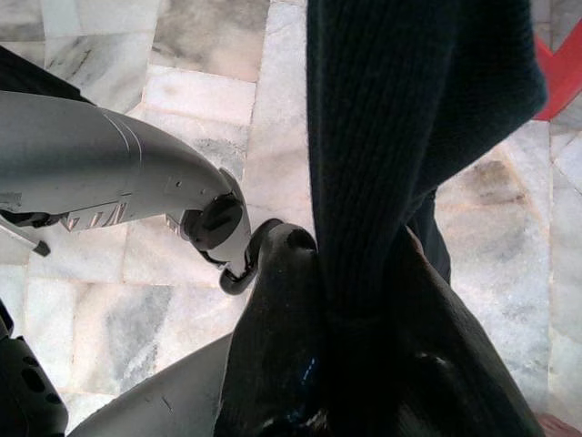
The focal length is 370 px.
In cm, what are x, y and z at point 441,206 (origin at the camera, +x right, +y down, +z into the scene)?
(30.3, -2.0, 75.5)

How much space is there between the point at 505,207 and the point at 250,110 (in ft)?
1.898

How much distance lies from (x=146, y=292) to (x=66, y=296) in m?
0.209

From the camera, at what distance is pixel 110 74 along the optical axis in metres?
0.953

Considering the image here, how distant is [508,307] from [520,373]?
12.1 centimetres

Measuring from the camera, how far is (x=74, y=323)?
84.7 centimetres

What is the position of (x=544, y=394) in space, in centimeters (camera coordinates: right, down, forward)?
(46.1, 32.7, 68.0)

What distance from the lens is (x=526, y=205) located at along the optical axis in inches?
28.59

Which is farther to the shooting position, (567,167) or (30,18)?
(30,18)

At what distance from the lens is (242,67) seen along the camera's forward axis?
876mm

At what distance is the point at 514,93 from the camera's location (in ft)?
0.223

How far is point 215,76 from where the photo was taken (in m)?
0.886

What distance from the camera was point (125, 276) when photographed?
2.751ft

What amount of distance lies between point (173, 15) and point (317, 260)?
1.066 meters

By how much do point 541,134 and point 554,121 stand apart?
1.41 inches

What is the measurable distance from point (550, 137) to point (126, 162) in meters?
0.800

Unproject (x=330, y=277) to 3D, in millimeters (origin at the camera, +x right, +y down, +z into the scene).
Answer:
(6, 10, 63)

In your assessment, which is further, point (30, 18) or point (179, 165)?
point (30, 18)

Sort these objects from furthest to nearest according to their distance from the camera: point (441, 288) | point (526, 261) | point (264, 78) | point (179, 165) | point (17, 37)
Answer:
1. point (17, 37)
2. point (264, 78)
3. point (526, 261)
4. point (179, 165)
5. point (441, 288)

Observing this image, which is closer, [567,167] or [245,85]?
[567,167]

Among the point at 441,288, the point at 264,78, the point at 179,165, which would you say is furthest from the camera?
the point at 264,78

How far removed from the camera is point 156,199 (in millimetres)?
322

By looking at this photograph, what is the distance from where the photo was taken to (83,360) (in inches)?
32.65
